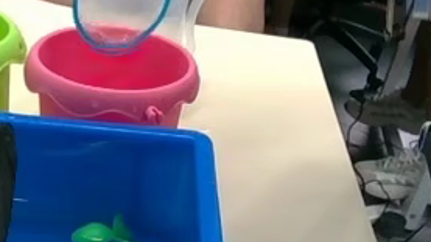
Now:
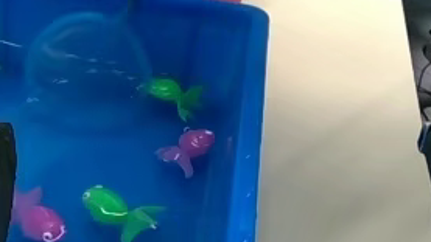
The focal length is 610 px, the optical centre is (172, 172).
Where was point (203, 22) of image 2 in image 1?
[146, 153]
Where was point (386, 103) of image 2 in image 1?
[328, 195]
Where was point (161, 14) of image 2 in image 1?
[103, 149]
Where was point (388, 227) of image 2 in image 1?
out of view
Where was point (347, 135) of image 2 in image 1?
[298, 237]
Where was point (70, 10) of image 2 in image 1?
hidden
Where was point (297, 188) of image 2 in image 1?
out of view
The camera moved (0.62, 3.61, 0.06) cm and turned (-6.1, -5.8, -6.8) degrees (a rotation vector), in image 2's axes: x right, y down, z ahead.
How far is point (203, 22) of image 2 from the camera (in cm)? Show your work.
Match in image 1: (146, 153)
Lens distortion: small
Without the rotation = (146, 153) rotated by (6.1, 5.8, 6.8) degrees = (214, 88)
Disparity in y = 88 - 22 = 66 px
Pixels from centre = 88 - 172 = -84 px
Depth = (focal length * move down - pixels from centre * move ahead) / disparity = (610 * 3.61 - (-84) * 0.06) / 66 = (2202.1 - (-5.04)) / 66 = 2207.14 / 66 = 33.4 cm
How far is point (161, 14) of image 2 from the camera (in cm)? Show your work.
Match in image 1: (103, 149)
Lens distortion: small
Without the rotation = (103, 149) rotated by (6.1, 5.8, 6.8) degrees = (172, 79)
Disparity in y = 79 - 14 = 65 px
Pixels from centre = 79 - 172 = -93 px
Depth = (focal length * move down - pixels from centre * move ahead) / disparity = (610 * 3.61 - (-93) * 0.06) / 65 = (2202.1 - (-5.58)) / 65 = 2207.68 / 65 = 34.0 cm
